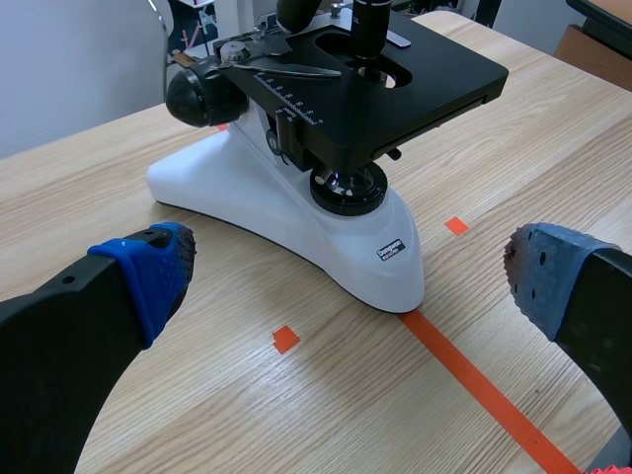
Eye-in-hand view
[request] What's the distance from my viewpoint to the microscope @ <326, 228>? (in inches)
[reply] 12.5
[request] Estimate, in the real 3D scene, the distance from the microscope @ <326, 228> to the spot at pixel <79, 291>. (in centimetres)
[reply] 25.1
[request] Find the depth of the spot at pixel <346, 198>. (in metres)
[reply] 0.310
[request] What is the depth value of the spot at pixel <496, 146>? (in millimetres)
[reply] 497
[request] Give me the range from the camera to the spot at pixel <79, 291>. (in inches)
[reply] 2.9
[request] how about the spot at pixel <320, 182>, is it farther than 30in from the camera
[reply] No
